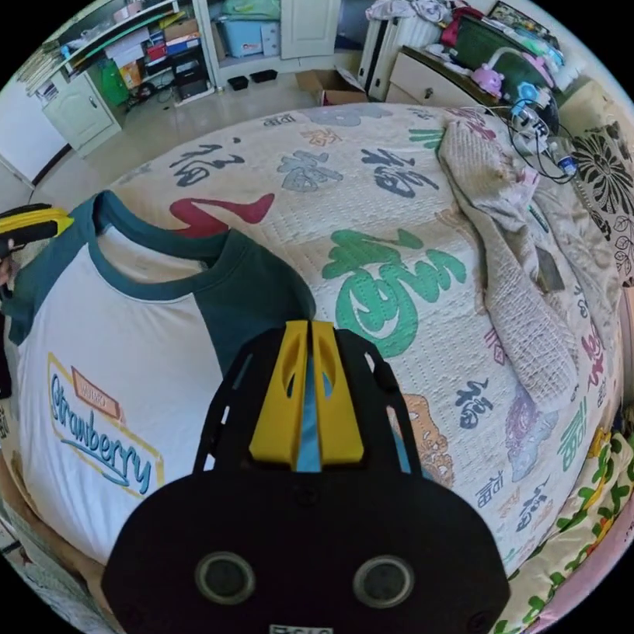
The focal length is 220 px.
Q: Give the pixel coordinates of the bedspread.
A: 402,205
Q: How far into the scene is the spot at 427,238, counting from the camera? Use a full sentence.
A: Measured from the camera, the spot at 427,238 is 22.4 cm away.
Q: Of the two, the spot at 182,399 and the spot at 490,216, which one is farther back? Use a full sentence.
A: In terms of distance to the camera, between the spot at 182,399 and the spot at 490,216 the larger belongs to the spot at 490,216.
